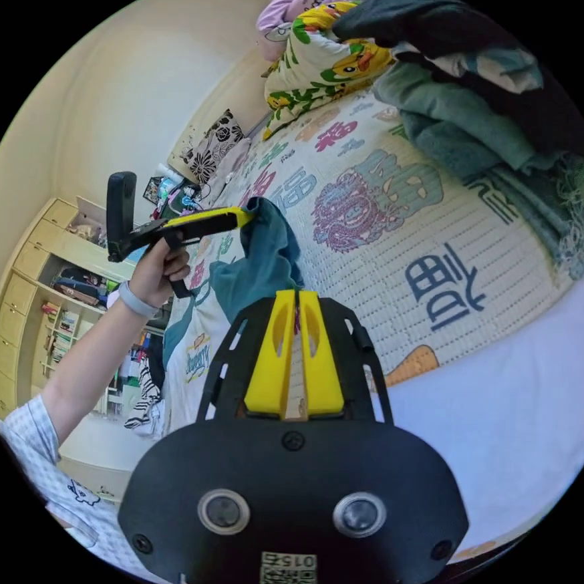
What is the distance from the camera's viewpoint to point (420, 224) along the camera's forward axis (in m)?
0.145

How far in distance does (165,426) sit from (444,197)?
90.2cm

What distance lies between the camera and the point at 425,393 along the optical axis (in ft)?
0.292

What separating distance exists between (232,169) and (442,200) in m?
1.219

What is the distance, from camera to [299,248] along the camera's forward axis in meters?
0.254

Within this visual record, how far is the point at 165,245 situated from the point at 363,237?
0.782ft

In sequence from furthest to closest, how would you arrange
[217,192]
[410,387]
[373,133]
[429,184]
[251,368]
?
[217,192], [373,133], [429,184], [410,387], [251,368]

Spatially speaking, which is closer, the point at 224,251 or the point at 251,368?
the point at 251,368

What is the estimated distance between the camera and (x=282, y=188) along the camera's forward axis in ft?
1.217

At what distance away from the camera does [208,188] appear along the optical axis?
3.758ft

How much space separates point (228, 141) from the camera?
107.9 cm

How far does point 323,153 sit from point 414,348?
0.380 metres

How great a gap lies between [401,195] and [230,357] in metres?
0.218

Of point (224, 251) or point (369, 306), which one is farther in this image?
point (224, 251)

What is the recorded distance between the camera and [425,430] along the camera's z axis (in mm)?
76

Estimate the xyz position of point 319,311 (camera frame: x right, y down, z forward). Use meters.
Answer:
(0.014, 0.010, 0.100)

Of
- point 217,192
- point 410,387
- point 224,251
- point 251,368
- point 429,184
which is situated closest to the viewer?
point 251,368

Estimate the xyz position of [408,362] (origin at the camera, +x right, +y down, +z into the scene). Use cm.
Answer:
(8.7, 5.2, 11.9)

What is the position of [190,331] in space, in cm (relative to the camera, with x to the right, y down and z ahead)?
(-29.5, 11.0, 49.2)

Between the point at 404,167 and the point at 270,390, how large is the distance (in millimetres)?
264

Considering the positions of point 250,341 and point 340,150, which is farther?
point 340,150

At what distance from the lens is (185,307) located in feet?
2.063

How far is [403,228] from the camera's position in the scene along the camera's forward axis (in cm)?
15.7
